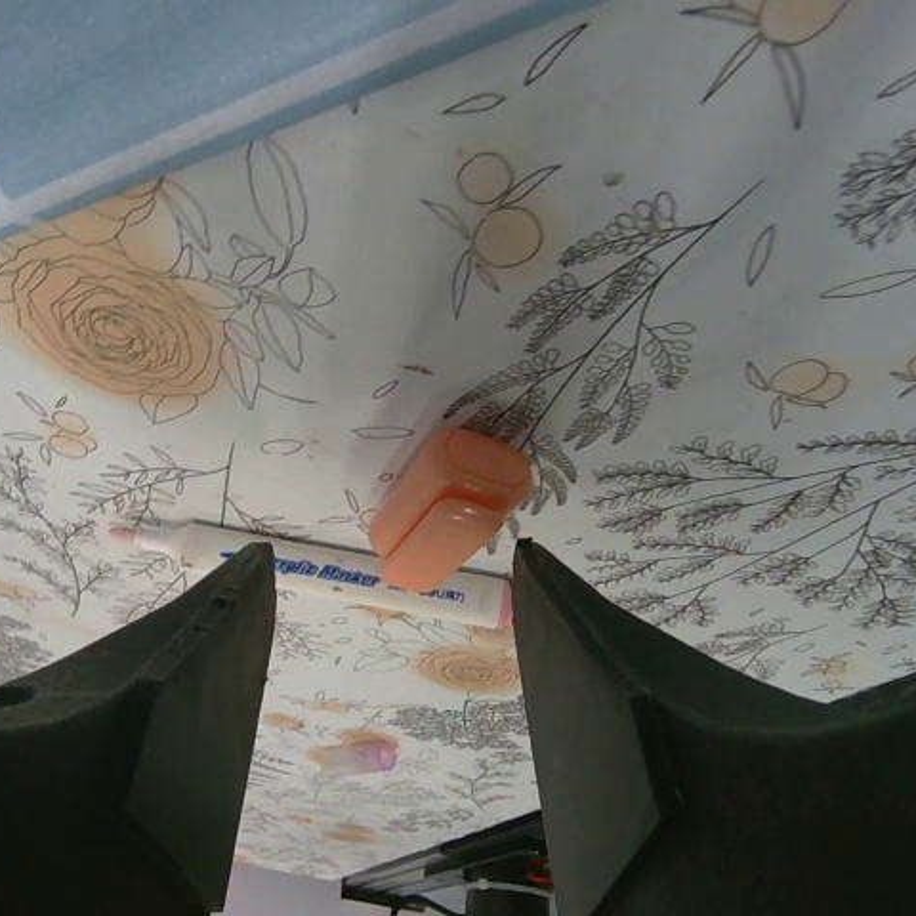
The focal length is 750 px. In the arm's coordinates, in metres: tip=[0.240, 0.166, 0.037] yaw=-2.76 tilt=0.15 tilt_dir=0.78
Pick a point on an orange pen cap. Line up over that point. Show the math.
Orange pen cap: pixel (449, 500)
Going straight down, the gripper lands at: (403, 507)
Error right in the picture ≈ 0.010 m
Error up in the picture ≈ 0.008 m
Picture right, in the arm's axes = (cos(yaw), sin(yaw)) = (cos(-2.76), sin(-2.76)) = (-0.928, -0.372)
Picture up, in the arm's axes = (-sin(yaw), cos(yaw)) = (0.372, -0.928)
Move = error right × picture right + error up × picture up = 0.010 × (-0.928, -0.372) + 0.008 × (0.372, -0.928) = (-0.006, -0.011) m
New position = tip + move = (0.240, 0.166) + (-0.006, -0.011) = (0.234, 0.155) m
Length of the move = √((-0.006)² + (-0.011)²) = 0.013 m
Lined up to begin with (within 0.02 m)? 0.013 < 0.02, so yes
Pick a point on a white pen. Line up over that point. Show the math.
White pen: pixel (308, 569)
Going straight down, the gripper lands at: (403, 507)
Error right in the picture ≈ -0.026 m
Error up in the picture ≈ -0.042 m
Picture right, in the arm's axes = (cos(yaw), sin(yaw)) = (cos(-2.76), sin(-2.76)) = (-0.928, -0.372)
Picture up, in the arm's axes = (-sin(yaw), cos(yaw)) = (0.372, -0.928)
Move = error right × picture right + error up × picture up = -0.026 × (-0.928, -0.372) + (-0.042) × (0.372, -0.928) = (0.009, 0.049) m
New position = tip + move = (0.240, 0.166) + (0.009, 0.049) = (0.249, 0.215) m
Length of the move = √(0.009² + 0.049²) = 0.050 m
Lined up to begin with (within 0.02 m)? 0.050 ≥ 0.02, so no
